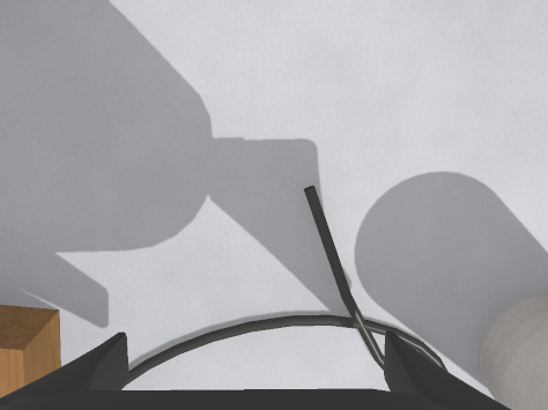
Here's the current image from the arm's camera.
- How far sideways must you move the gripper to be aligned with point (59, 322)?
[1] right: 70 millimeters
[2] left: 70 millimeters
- 2
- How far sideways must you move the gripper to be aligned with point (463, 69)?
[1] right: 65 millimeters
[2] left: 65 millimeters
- 1
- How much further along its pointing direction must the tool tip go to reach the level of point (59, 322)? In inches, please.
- 0.6 inches
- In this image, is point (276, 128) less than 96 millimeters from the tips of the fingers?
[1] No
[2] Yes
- 2
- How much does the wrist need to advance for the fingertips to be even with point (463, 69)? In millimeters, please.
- 6 millimeters
